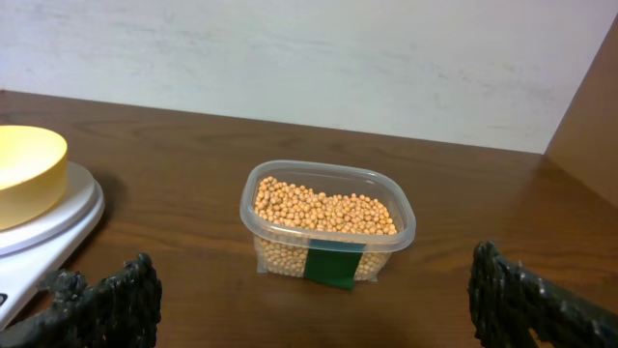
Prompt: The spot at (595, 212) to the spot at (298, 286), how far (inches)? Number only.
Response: 20.5

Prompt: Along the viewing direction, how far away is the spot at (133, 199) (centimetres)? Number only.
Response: 36.6

